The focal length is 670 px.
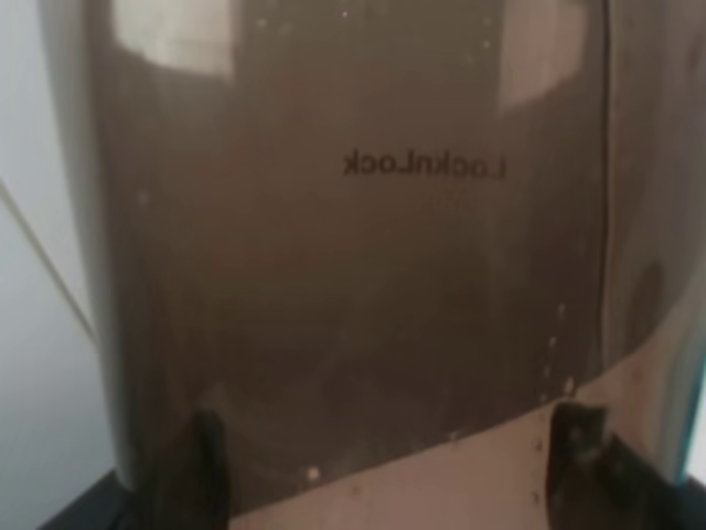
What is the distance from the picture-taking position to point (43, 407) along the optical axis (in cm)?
48.5

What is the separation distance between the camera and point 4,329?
45.2 cm

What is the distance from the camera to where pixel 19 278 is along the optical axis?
44.1 cm

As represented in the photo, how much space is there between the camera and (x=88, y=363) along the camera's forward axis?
477 millimetres

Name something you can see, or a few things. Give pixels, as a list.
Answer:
- bottle [354, 277]

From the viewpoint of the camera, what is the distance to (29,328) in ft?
1.495

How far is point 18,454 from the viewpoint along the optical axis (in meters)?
0.498

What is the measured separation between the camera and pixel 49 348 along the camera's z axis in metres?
0.465

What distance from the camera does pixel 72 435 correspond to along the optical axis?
500mm
